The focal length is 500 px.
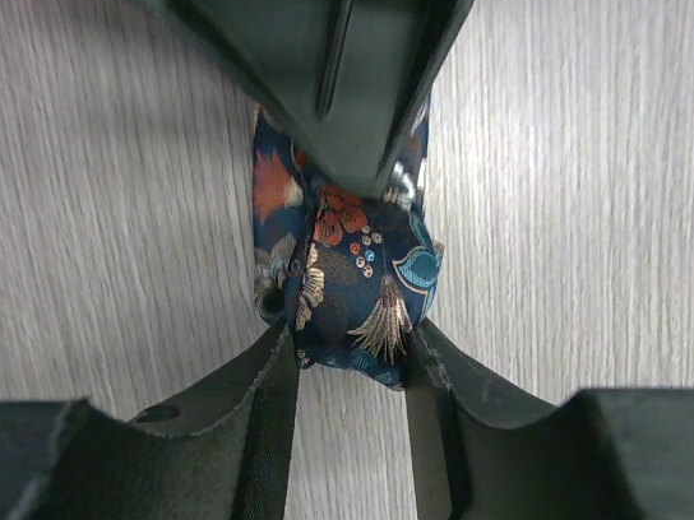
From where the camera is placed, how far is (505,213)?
0.174 meters

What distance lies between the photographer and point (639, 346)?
7.33 inches

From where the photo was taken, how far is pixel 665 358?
188 mm

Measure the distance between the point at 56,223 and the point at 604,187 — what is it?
0.187m

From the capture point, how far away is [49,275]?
0.556 ft

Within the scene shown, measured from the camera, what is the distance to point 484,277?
17.8 cm

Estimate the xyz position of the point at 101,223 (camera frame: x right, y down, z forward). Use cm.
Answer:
(-8.1, -1.2, 16.7)

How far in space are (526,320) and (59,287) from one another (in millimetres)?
163

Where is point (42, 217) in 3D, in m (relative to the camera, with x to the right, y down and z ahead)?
(-0.099, -0.014, 0.166)

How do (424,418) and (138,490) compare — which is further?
(424,418)

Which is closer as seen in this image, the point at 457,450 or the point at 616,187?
the point at 457,450

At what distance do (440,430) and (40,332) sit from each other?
15.1 centimetres

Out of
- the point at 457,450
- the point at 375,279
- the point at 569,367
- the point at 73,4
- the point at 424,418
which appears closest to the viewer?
the point at 457,450

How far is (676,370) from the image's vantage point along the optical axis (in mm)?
189

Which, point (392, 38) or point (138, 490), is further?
point (392, 38)

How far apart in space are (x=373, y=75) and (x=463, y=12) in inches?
1.12

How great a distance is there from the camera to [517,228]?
0.175 m

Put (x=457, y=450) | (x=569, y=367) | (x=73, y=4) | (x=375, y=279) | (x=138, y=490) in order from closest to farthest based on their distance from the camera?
(x=138, y=490) → (x=457, y=450) → (x=375, y=279) → (x=73, y=4) → (x=569, y=367)

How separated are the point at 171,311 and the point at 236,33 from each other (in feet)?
0.323

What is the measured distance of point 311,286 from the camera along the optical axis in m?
0.131

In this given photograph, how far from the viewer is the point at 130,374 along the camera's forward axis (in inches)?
6.97

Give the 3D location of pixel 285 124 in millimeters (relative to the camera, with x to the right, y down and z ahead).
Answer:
(-16, -35, 131)
